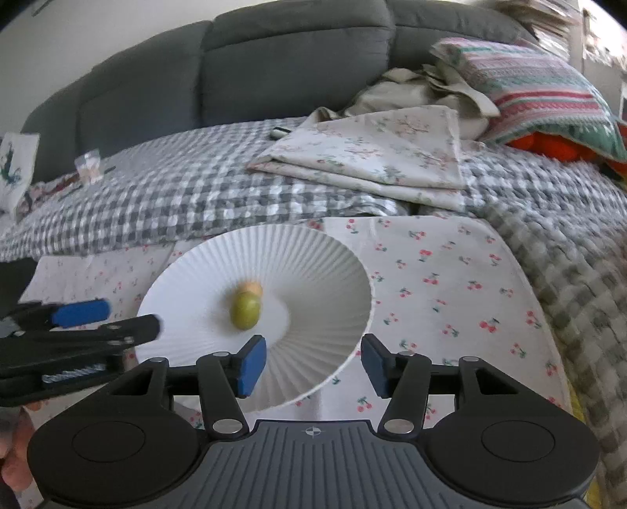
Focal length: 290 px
### Estimate the camera's range to the spot at x=334, y=107. No need to be exact. Tell me briefly.
The camera is separated from the spot at x=334, y=107 by 69 centimeters.

### the camera and the spot at x=521, y=199 less than 57 centimeters apart?
Yes

### Estimate how far from the lens the spot at x=300, y=94 is. No need to be exact. Tell me briefly.
The z-distance from the camera to the spot at x=300, y=94 is 69 centimeters.

### Tell me the distance from the viewpoint to the spot at x=182, y=321. No need to be exact. Tell me briefly.
The distance from the camera to the spot at x=182, y=321 is 25 centimeters.

### Estimate how far from the lens the spot at x=90, y=217 is. No need to be exact. Tell me briefly.
The distance from the camera to the spot at x=90, y=217 is 41 centimeters.

### Work out how far the spot at x=479, y=75 is from the camera's viewpoint. No need to be exact. Tell me briefly.
The estimated depth of the spot at x=479, y=75 from the camera is 39 centimeters.

### In three-dimensional space, how far apart are the spot at x=90, y=217 and the spot at x=182, y=321? No need to be exact. Tell me briefly.
The real-world distance between the spot at x=90, y=217 and the spot at x=182, y=321 is approximately 35 centimeters.

